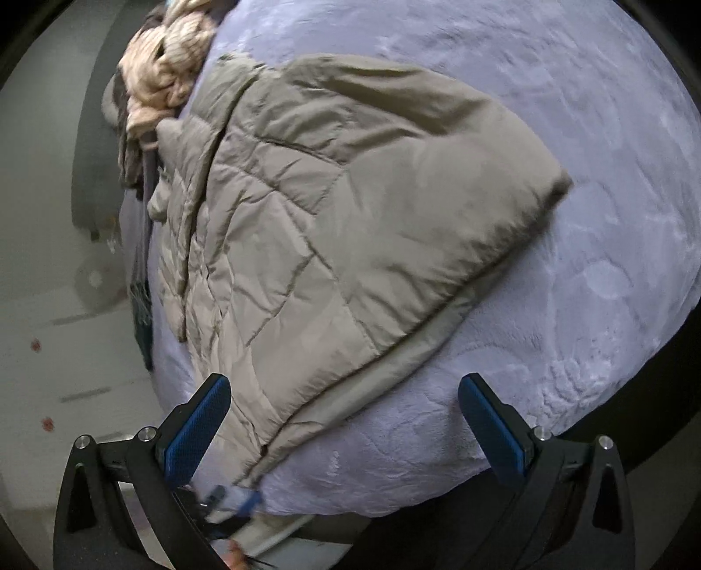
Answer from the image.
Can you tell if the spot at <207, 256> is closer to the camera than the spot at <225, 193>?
No
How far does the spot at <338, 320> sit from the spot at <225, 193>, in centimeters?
~20.6 centimetres
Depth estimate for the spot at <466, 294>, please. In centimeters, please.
~12.3 centimetres
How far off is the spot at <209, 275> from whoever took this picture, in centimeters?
~29.9 centimetres
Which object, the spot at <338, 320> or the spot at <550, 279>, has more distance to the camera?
The spot at <338, 320>
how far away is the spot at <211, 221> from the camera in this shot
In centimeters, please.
~28.8 centimetres
